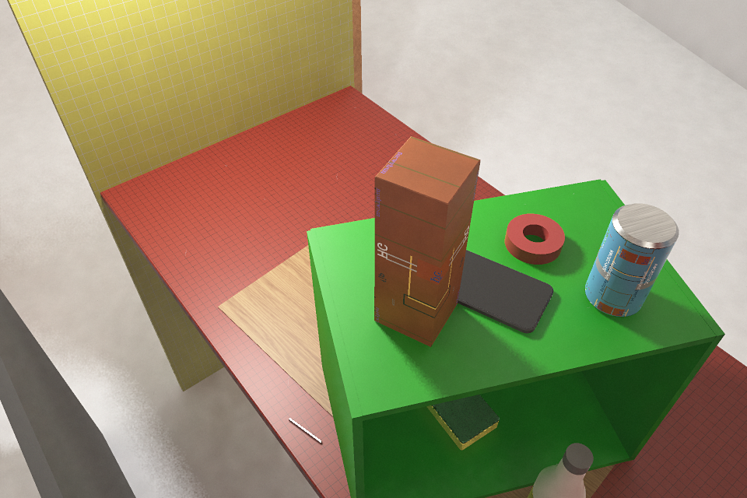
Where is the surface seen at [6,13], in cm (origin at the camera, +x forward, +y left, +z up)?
(371.5, 223.9, 143.6)

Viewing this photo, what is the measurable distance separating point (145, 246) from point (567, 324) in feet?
2.849

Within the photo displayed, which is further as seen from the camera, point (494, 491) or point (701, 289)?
point (701, 289)

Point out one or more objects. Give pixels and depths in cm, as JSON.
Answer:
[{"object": "box", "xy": [421, 236], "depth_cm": 55.7}]

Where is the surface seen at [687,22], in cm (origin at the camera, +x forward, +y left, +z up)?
(337.3, -173.9, 125.2)

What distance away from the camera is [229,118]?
1440mm

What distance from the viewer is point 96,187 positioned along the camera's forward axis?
1322 millimetres

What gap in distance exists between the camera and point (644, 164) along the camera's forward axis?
272.4cm

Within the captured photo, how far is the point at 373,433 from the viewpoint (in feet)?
3.067

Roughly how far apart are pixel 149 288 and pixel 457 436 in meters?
1.004

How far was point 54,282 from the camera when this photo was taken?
2.254 metres

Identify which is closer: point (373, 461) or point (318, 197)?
point (373, 461)

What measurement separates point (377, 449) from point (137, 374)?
52.21 inches

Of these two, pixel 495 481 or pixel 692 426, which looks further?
pixel 692 426

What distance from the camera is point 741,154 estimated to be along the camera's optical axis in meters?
2.773

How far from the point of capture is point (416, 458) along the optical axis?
0.908 m

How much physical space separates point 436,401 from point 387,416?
344 mm

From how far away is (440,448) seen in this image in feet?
3.014
